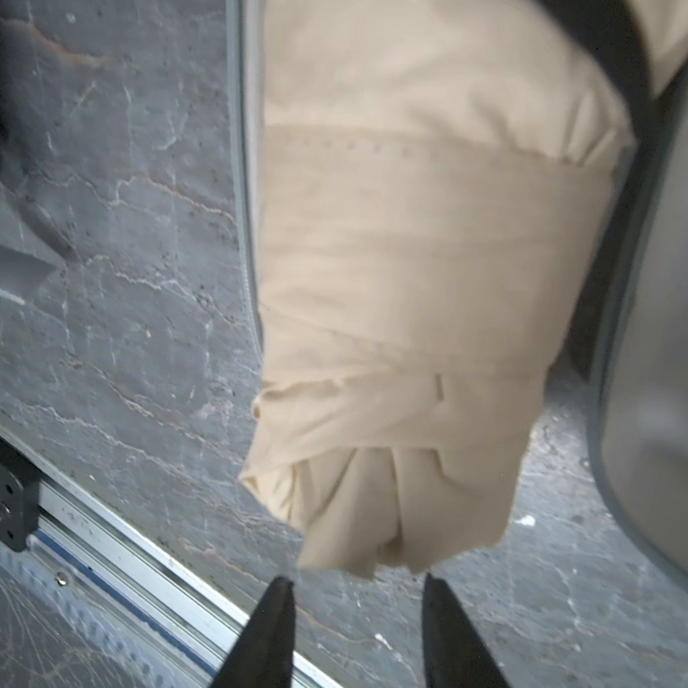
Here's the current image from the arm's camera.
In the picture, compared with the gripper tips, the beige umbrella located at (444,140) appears higher.
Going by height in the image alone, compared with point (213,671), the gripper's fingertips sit higher.
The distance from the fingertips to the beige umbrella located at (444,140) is 0.089 m.
